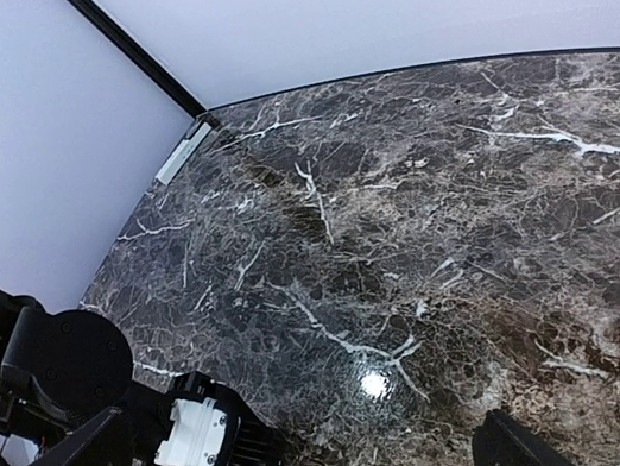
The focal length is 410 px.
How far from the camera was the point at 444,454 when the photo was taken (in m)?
0.25

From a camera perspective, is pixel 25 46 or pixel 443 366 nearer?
pixel 443 366

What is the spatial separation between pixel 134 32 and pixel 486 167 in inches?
31.70

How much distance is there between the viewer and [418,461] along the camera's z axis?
0.832 ft

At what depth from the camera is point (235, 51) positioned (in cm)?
71.4

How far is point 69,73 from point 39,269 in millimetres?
434

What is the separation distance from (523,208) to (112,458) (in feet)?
1.10

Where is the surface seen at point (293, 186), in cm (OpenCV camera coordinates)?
(-2.1, -6.1, 52.6)

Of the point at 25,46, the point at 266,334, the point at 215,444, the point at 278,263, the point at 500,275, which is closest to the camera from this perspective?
the point at 215,444

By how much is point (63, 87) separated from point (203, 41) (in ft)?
1.11

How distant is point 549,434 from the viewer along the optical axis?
212 mm

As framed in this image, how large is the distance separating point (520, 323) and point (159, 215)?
2.122ft

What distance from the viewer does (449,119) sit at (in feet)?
1.39

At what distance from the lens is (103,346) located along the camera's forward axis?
0.627 ft

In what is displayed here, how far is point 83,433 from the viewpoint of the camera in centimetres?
7.5

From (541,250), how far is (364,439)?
20.2 cm

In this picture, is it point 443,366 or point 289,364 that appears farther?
point 289,364

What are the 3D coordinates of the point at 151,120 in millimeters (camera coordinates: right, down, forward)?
(-381, -270, 904)

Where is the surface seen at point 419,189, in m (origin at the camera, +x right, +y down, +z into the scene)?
(0.110, -0.043, 0.395)

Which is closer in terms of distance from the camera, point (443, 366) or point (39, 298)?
point (443, 366)

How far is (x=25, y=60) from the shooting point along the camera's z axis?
0.67 m

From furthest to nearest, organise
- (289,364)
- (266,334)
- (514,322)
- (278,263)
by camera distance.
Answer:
1. (278,263)
2. (266,334)
3. (289,364)
4. (514,322)

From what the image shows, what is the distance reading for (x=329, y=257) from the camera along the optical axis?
418mm
